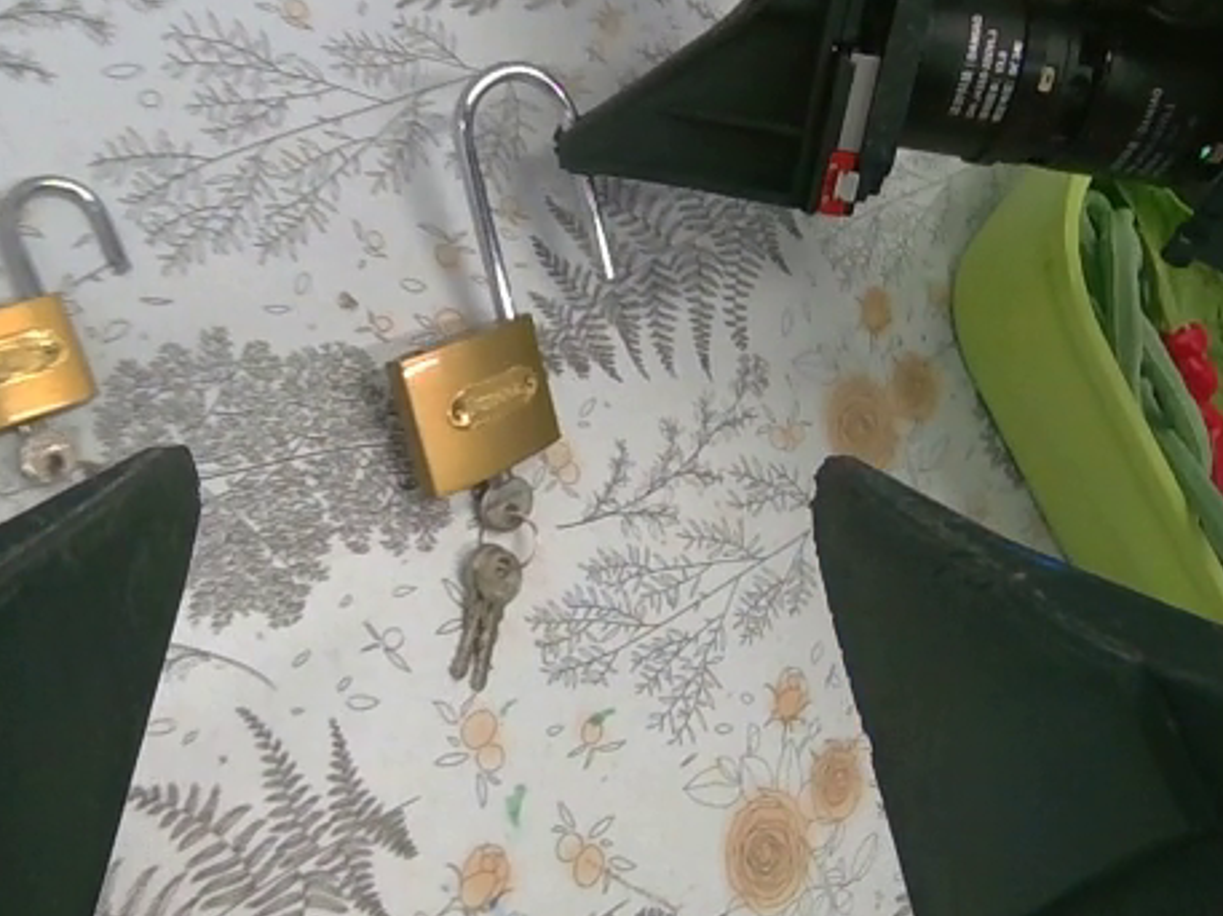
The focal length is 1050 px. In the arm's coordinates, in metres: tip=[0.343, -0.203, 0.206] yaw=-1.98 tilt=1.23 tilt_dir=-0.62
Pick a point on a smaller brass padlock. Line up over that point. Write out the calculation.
Smaller brass padlock: at (12, 362)
Going straight down, the gripper lands at: (182, 572)
Offset right in the image ≈ -0.053 m
Offset up in the image ≈ 0.051 m
Image right, in the arm's axes = (cos(yaw), sin(yaw)) = (cos(-1.98), sin(-1.98)) = (-0.398, -0.917)
Image up, in the arm's axes = (-sin(yaw), cos(yaw)) = (0.917, -0.398)
Move = offset right × image right + offset up × image up = -0.053 × (-0.398, -0.917) + 0.051 × (0.917, -0.398) = (0.068, 0.028) m
Goal = tip + move = (0.343, -0.203) + (0.068, 0.028) = (0.411, -0.175) m
Distance to move = √(0.068² + 0.028²) = 0.074 m
Already lined up (within 0.02 m)? 0.074 ≥ 0.02, so no
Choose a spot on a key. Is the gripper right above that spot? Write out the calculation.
Key: at (485, 603)
Going straight down, the gripper lands at: (182, 572)
Offset right in the image ≈ 0.098 m
Offset up in the image ≈ -0.005 m
Image right, in the arm's axes = (cos(yaw), sin(yaw)) = (cos(-1.98), sin(-1.98)) = (-0.398, -0.917)
Image up, in the arm's axes = (-sin(yaw), cos(yaw)) = (0.917, -0.398)
Move = offset right × image right + offset up × image up = 0.098 × (-0.398, -0.917) + (-0.005) × (0.917, -0.398) = (-0.044, -0.088) m
Goal = tip + move = (0.343, -0.203) + (-0.044, -0.088) = (0.299, -0.291) m
Distance to move = √((-0.044)² + (-0.088)²) = 0.098 m
Lined up (within 0.02 m)? 0.098 ≥ 0.02, so no
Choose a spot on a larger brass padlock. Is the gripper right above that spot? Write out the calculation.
Larger brass padlock: at (475, 411)
Going straight down, the gripper lands at: (182, 572)
Offset right in the image ≈ 0.082 m
Offset up in the image ≈ 0.053 m
Image right, in the arm's axes = (cos(yaw), sin(yaw)) = (cos(-1.98), sin(-1.98)) = (-0.398, -0.917)
Image up, in the arm's axes = (-sin(yaw), cos(yaw)) = (0.917, -0.398)
Move = offset right × image right + offset up × image up = 0.082 × (-0.398, -0.917) + 0.053 × (0.917, -0.398) = (0.016, -0.096) m
Goal = tip + move = (0.343, -0.203) + (0.016, -0.096) = (0.359, -0.299) m
Distance to move = √(0.016² + (-0.096)²) = 0.097 m
Lined up (within 0.02 m)? 0.097 ≥ 0.02, so no
